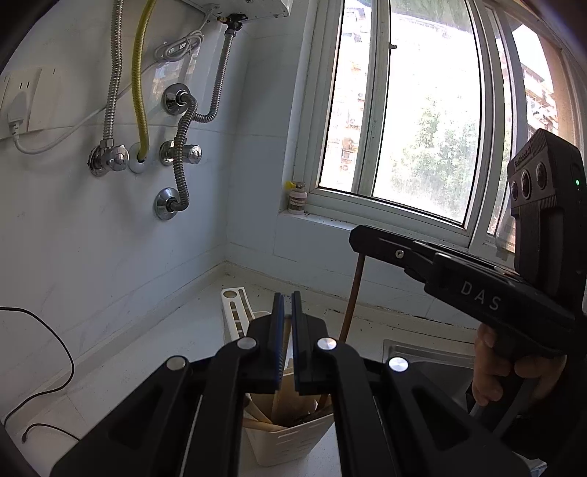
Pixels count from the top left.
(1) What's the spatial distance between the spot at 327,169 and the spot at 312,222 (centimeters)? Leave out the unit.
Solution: 16.6
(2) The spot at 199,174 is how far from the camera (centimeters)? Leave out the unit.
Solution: 45.7
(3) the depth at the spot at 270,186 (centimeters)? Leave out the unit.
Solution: 54.4
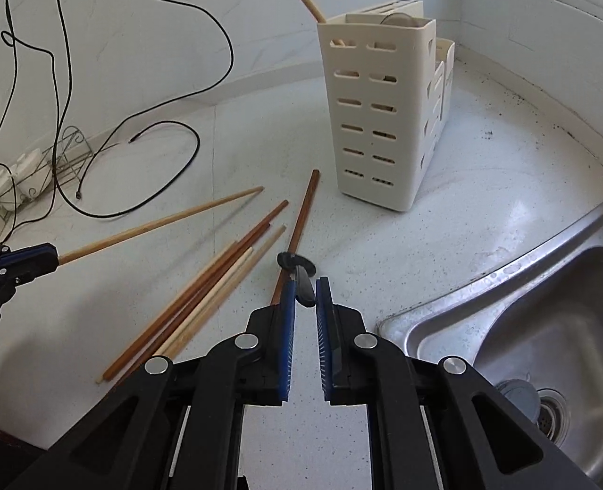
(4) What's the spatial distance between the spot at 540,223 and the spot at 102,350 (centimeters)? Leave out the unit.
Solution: 45.8
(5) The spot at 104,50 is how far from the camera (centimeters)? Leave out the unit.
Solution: 34.8
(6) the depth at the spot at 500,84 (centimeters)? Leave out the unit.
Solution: 41.5
